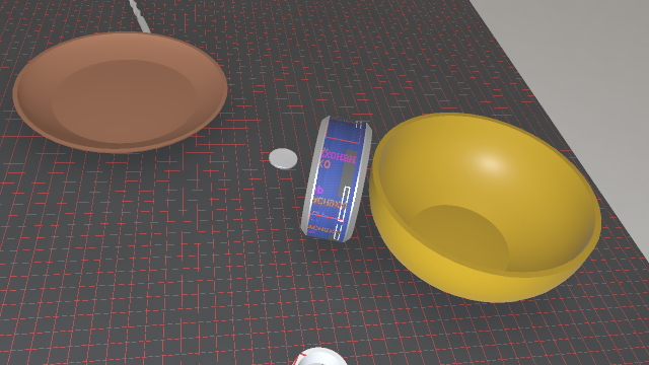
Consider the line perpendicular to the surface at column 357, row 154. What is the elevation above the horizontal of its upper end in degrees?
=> 67
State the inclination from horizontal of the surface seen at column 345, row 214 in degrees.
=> 77
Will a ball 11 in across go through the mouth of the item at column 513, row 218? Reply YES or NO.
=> NO
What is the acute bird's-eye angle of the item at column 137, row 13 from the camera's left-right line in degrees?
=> 64
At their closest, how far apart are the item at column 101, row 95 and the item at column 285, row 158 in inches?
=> 2
